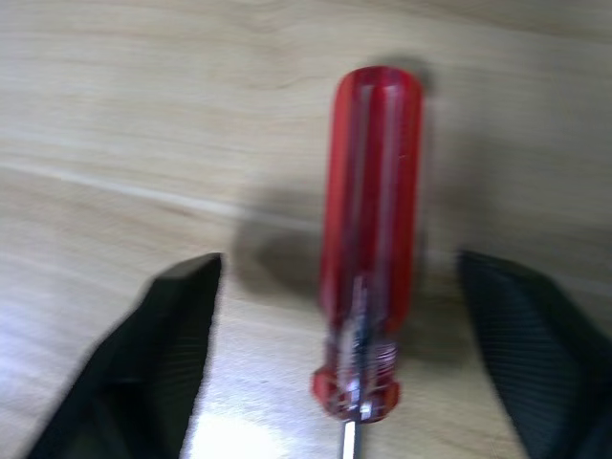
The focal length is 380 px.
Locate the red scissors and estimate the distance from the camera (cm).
Not in this picture
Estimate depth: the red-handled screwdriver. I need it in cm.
9.2
